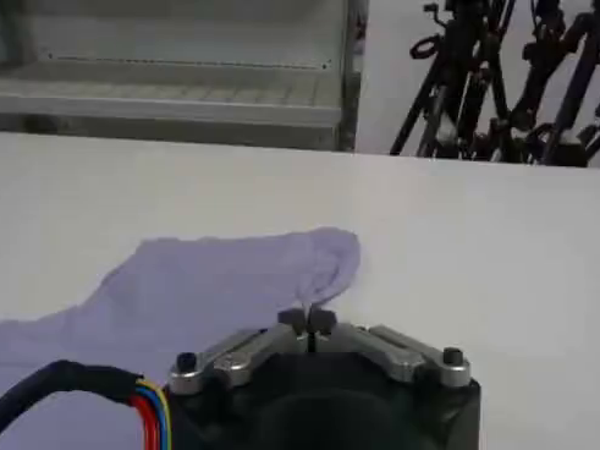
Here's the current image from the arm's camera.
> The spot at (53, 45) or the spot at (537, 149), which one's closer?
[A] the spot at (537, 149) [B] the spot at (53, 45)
[A]
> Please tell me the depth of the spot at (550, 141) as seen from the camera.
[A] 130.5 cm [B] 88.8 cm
[B]
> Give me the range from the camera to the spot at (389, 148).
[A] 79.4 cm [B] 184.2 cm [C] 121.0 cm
[C]
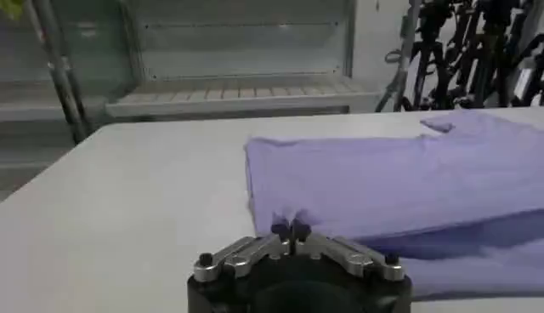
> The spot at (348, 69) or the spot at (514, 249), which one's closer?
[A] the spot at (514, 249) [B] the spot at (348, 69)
[A]
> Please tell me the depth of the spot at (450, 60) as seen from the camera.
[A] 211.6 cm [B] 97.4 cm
[B]
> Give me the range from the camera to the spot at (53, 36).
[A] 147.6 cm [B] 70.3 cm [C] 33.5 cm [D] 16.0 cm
[B]
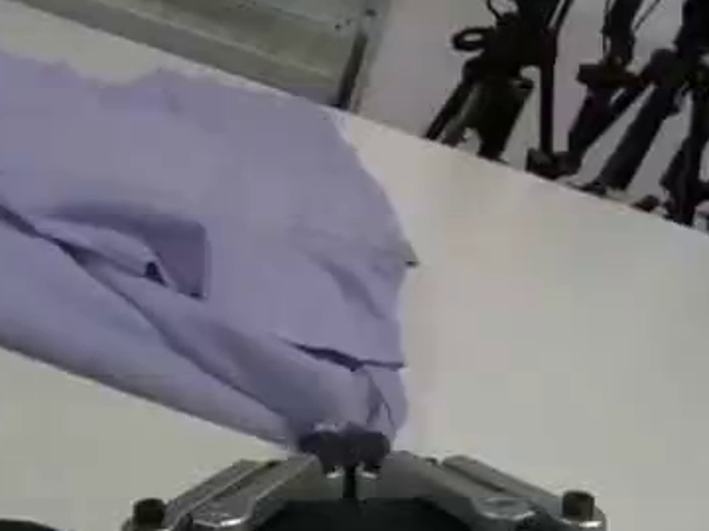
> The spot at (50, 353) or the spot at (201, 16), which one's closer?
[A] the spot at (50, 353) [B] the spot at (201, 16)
[A]
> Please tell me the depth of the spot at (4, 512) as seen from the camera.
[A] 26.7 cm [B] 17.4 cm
[B]
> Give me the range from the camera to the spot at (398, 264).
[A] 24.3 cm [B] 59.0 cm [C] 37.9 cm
[C]
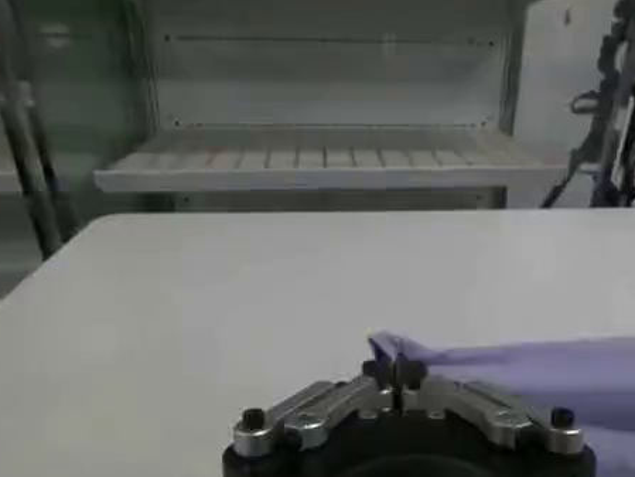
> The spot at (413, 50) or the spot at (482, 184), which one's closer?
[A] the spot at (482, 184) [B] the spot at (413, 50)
[A]
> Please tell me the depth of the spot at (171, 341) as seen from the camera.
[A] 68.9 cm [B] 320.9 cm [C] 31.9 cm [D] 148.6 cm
[C]
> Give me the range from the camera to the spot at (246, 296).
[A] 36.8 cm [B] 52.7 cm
[A]
